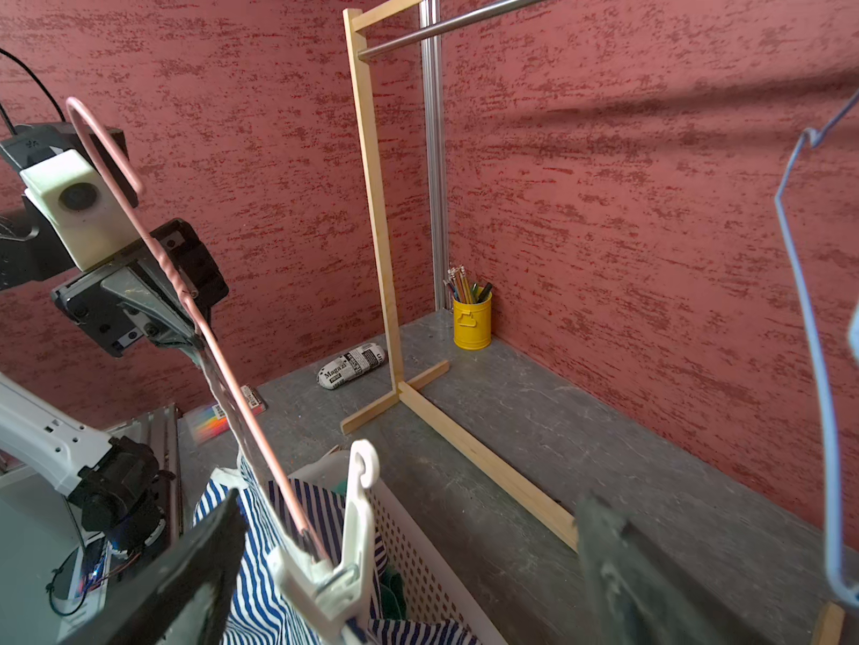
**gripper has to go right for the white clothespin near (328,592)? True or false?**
false

